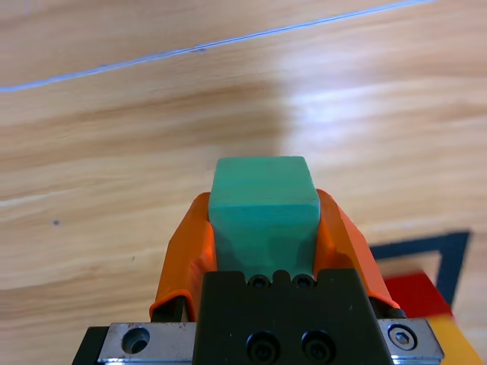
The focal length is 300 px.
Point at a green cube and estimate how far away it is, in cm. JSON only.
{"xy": [264, 204], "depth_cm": 10.8}
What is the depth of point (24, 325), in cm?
26.5
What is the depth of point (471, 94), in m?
0.168
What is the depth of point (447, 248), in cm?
22.6
